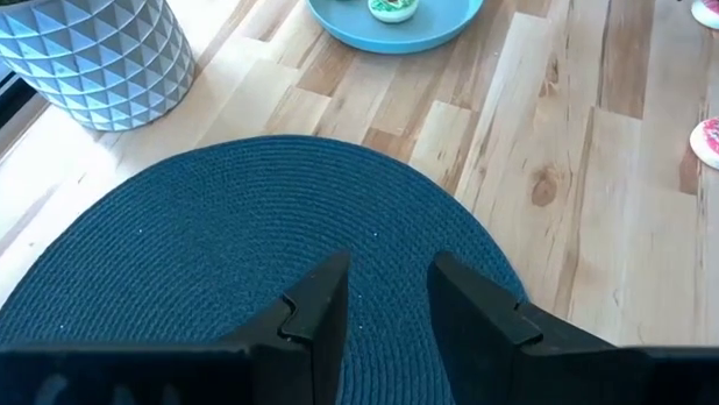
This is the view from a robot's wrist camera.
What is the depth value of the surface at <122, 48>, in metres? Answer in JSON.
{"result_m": 0.282}
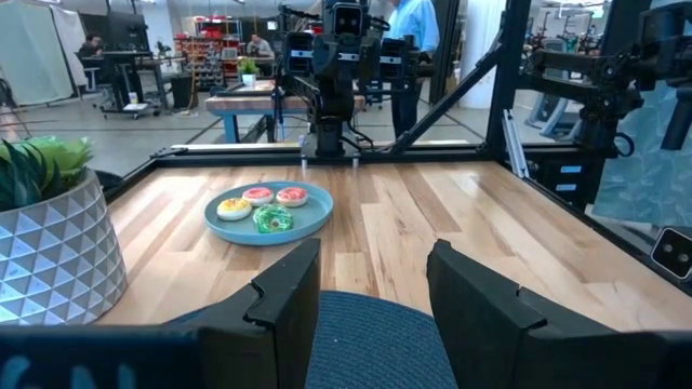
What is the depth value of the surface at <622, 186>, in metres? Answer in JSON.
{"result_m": 2.352}
